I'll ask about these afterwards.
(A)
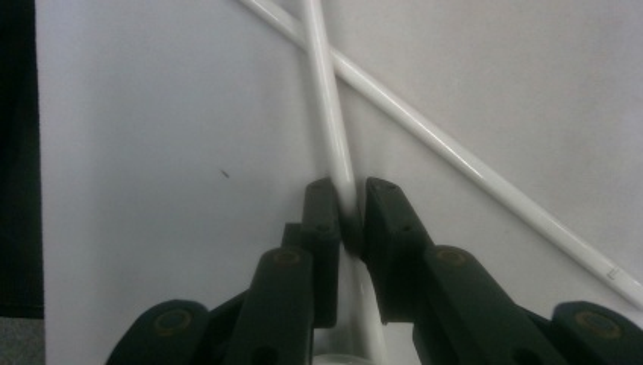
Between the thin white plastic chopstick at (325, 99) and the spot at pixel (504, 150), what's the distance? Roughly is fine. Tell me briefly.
roughly 6 cm
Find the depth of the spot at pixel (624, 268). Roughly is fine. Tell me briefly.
Roughly 12 cm from the viewpoint.
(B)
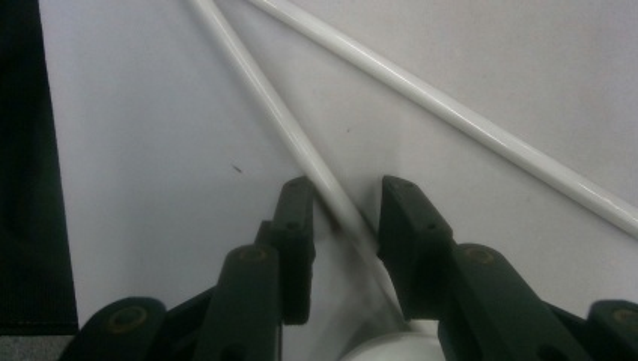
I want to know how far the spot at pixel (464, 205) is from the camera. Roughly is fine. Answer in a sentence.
The camera is 11 cm from the spot at pixel (464, 205).
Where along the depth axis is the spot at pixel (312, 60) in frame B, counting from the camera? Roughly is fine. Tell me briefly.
10 cm or so.
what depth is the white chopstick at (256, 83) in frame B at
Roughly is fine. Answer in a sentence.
That's 10 cm.
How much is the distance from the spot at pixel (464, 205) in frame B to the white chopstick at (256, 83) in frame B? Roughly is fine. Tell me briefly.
Roughly 8 cm in a straight line.
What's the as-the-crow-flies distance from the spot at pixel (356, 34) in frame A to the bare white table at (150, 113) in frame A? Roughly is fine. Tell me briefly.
Close to 7 cm.
